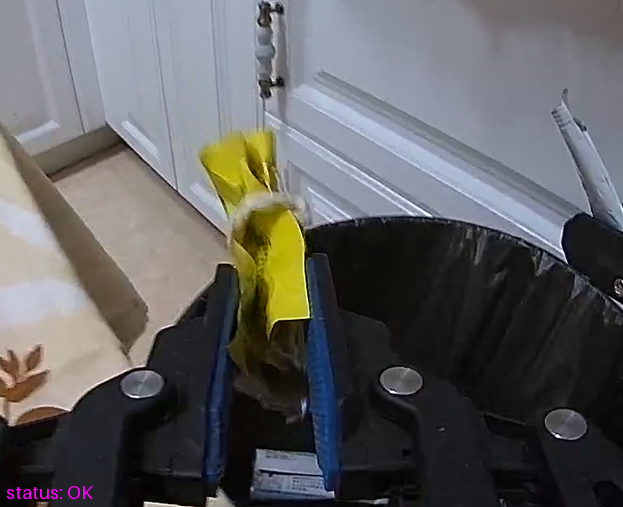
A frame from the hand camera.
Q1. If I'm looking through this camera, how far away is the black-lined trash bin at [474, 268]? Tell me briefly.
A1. It's roughly 33.6 cm from the lens.

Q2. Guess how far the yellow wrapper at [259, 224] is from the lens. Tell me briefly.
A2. It's 13.0 cm away.

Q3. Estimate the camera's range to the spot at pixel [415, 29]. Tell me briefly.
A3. Roughly 43.2 cm.

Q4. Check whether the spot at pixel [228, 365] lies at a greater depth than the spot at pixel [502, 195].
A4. no

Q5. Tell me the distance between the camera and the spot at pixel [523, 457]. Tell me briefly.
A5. The depth is 7.6 cm.

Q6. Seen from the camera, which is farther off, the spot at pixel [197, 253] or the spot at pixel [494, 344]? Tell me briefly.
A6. The spot at pixel [197, 253] is more distant.

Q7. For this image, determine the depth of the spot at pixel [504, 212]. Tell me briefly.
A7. It's 46.8 cm away.

